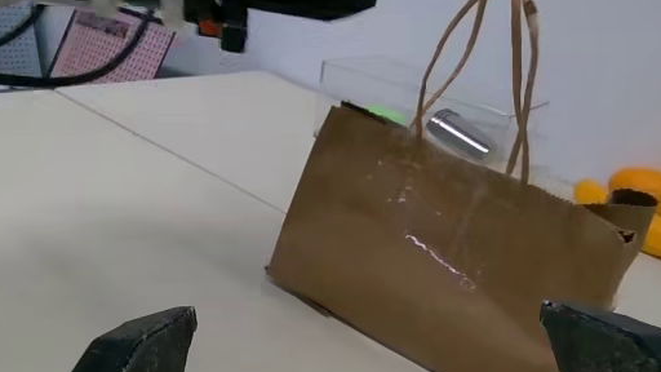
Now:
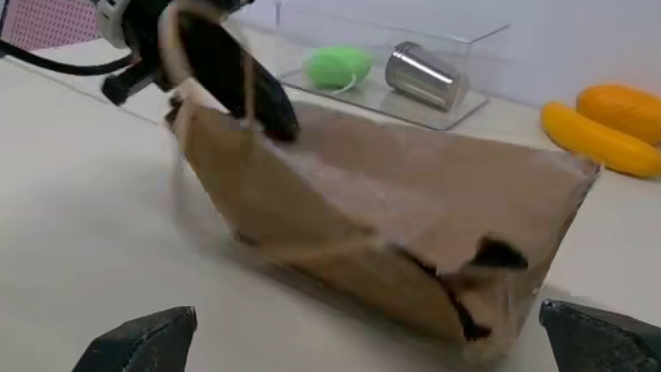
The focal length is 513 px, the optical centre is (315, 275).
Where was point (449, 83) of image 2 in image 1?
[486, 152]
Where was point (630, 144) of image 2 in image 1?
out of view
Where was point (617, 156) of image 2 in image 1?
[653, 240]
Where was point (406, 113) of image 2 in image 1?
hidden
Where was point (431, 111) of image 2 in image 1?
hidden
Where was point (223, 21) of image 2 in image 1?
moved
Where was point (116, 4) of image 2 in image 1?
moved
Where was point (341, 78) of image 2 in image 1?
hidden
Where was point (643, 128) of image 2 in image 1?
out of view
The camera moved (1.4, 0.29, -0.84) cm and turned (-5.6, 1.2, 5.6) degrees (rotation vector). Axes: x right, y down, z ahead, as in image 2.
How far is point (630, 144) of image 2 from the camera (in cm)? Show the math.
In image 1: out of view, so can't triangulate
Depth: about 53.4 cm
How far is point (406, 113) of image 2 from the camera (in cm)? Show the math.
In image 1: hidden, so can't triangulate
Depth: about 60.2 cm
